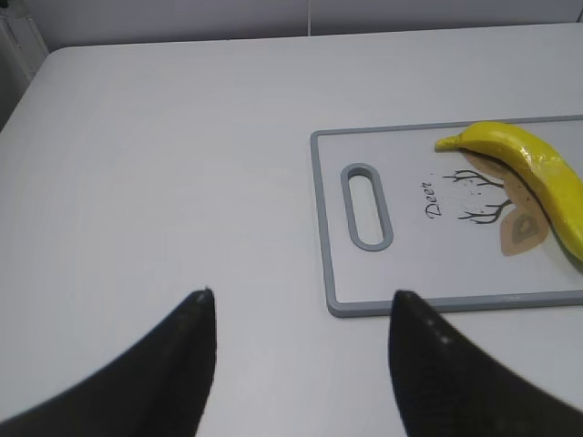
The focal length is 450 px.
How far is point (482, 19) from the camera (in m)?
0.666
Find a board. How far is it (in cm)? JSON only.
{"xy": [468, 240], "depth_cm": 41.0}
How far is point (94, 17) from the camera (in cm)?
67.8
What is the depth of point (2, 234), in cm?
45.3
